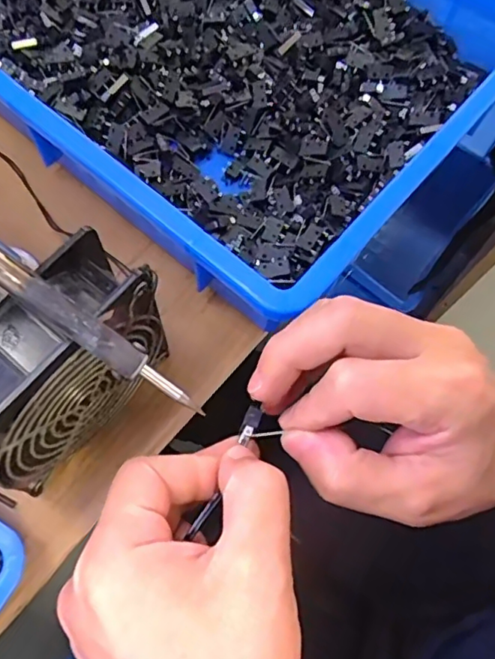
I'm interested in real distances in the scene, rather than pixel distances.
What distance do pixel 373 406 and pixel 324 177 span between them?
20.6 centimetres

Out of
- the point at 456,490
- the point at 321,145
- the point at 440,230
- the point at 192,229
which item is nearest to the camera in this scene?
the point at 456,490

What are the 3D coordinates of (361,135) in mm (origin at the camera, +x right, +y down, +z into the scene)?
(77, -133, 389)

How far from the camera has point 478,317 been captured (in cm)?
118.8

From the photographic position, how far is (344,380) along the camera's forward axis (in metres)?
0.223

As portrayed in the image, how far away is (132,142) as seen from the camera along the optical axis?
391 mm

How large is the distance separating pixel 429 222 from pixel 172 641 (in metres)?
1.020

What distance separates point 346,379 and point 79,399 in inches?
5.59

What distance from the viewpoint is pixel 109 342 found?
9.03 inches

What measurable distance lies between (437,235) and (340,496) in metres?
0.943

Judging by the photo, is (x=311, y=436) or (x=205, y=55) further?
(x=205, y=55)

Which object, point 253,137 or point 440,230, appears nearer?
point 253,137

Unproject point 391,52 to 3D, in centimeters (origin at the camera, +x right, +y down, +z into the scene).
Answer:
(10.1, -19.6, 40.2)

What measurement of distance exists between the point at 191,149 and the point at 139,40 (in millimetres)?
94

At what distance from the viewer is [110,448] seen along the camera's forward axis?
13.47 inches

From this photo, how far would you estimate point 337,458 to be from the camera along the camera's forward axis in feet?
0.785

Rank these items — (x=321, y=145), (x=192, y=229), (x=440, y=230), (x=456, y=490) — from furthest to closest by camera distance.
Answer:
1. (x=440, y=230)
2. (x=321, y=145)
3. (x=192, y=229)
4. (x=456, y=490)

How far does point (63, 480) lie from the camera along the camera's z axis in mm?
335

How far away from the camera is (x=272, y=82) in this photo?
1.318ft

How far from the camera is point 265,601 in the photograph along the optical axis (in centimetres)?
18.7

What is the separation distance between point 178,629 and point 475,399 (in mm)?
136

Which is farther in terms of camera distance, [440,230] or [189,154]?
[440,230]

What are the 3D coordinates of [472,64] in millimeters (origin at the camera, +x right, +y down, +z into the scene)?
(164, -195, 421)
